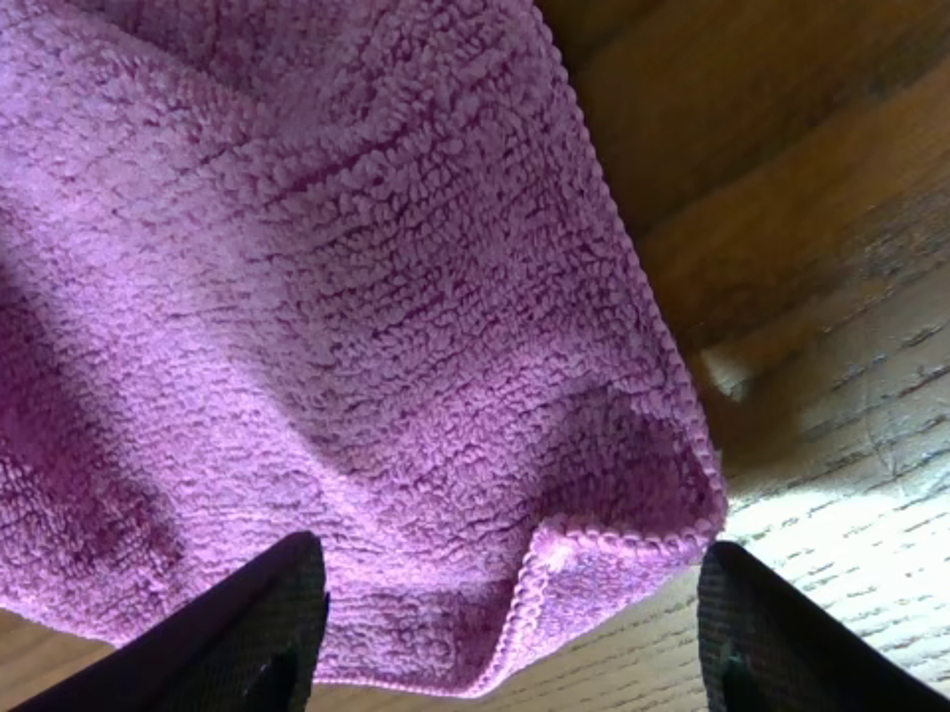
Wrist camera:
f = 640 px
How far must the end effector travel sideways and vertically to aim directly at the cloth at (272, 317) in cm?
left 3.6 cm, then up 3.5 cm

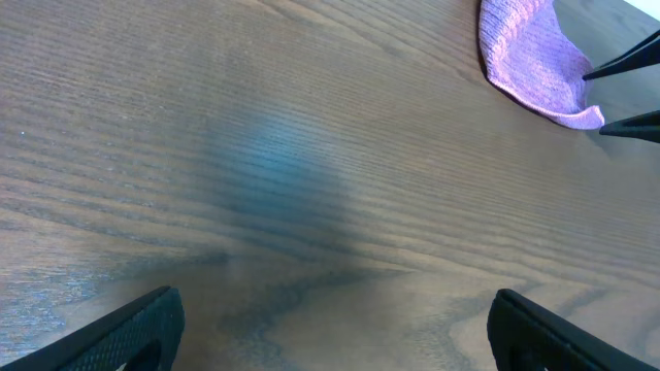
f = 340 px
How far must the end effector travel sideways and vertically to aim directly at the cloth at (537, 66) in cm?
right 22.0 cm, then up 3.1 cm

